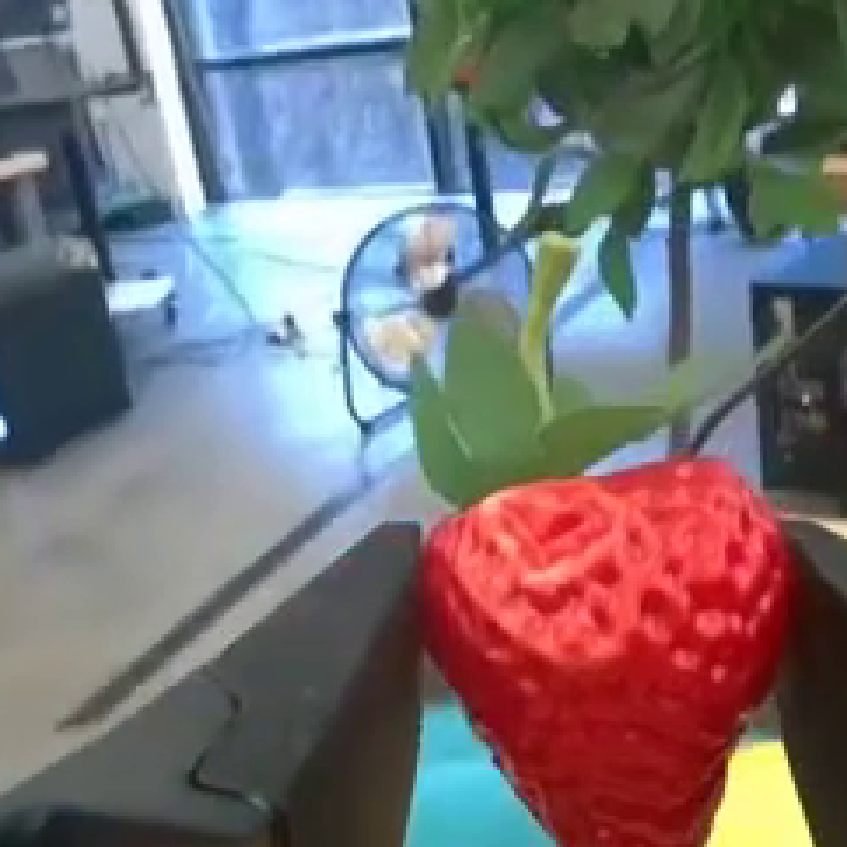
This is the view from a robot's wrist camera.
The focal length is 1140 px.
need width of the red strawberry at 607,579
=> 0.028 meters
